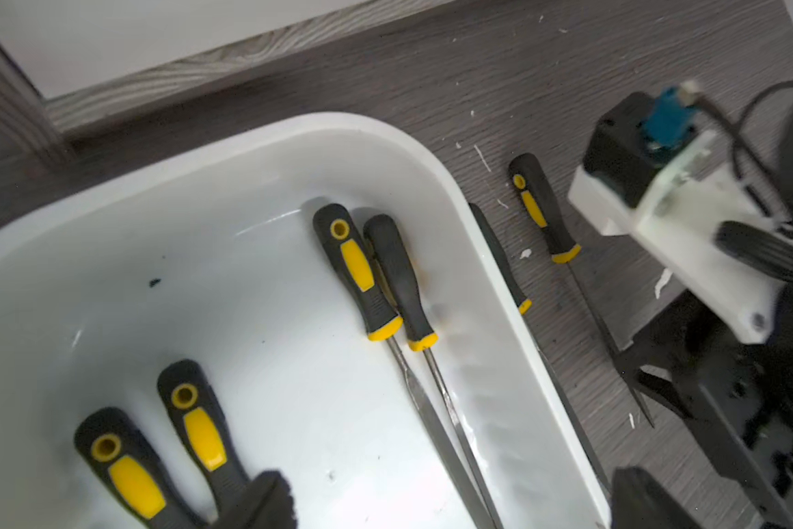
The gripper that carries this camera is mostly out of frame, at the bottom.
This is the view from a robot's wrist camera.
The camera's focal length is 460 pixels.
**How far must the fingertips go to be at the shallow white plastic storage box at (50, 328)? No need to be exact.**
roughly 15 centimeters

